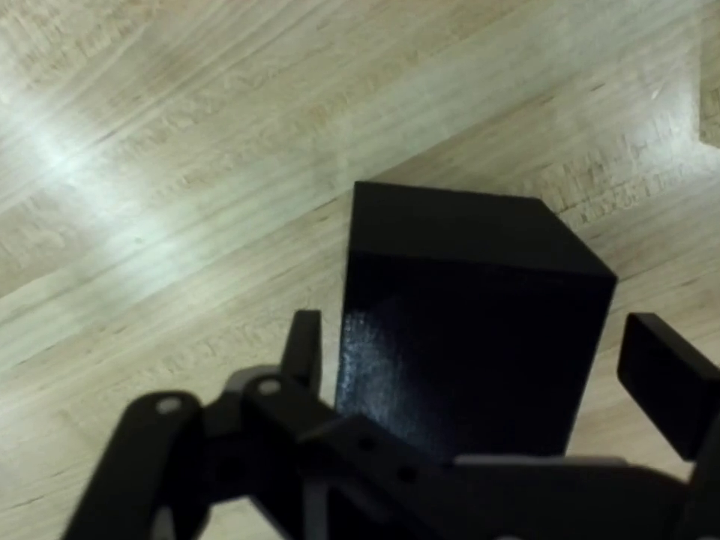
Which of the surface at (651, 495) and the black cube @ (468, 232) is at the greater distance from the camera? The black cube @ (468, 232).
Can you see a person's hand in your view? No, there is no person's hand in view.
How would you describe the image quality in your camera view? Slightly soft, with glare at left
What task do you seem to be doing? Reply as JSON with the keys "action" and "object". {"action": "grasp", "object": "black block"}
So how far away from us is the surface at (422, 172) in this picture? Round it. 19cm.
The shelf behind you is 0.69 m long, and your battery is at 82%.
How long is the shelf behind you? The shelf behind me is 0.69 m long.
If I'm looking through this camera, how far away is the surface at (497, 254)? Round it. 14cm.
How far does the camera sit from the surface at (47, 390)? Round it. 24cm.
